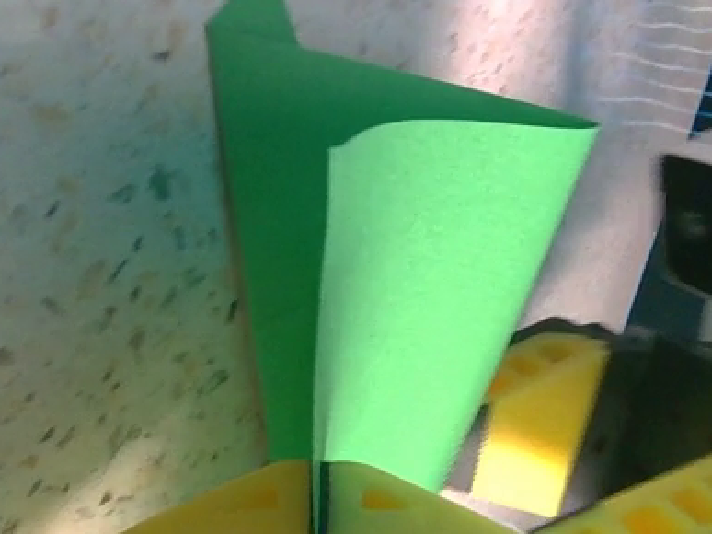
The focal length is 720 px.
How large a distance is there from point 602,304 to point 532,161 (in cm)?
37.9

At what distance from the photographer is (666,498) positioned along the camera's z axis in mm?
161

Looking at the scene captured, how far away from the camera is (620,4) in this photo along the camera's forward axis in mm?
266

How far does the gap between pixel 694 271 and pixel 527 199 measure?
0.114m

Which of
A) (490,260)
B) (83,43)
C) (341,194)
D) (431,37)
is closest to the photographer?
(83,43)

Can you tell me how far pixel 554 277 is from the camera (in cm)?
31.4

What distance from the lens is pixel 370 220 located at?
0.101 m

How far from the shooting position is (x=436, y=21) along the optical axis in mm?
142

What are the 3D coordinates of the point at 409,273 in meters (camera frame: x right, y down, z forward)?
(0.008, 0.001, 0.109)

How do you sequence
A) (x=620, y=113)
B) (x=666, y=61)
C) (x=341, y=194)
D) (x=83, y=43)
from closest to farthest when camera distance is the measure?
(x=83, y=43) → (x=341, y=194) → (x=620, y=113) → (x=666, y=61)

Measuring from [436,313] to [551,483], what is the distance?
0.126m

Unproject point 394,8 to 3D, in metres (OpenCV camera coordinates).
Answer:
(0.007, -0.046, 0.127)

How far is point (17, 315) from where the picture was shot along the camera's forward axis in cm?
7.7

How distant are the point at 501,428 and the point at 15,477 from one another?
14.6 cm

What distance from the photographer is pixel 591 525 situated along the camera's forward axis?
0.155 m

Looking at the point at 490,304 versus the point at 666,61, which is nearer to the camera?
the point at 490,304

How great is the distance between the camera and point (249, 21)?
9.4cm

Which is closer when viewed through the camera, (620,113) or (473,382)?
(473,382)

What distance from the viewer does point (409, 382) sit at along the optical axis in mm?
121

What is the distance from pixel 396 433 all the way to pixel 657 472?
13.0 cm

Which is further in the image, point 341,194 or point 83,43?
point 341,194

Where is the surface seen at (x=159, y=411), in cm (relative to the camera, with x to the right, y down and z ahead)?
(-2.9, 2.1, 10.5)
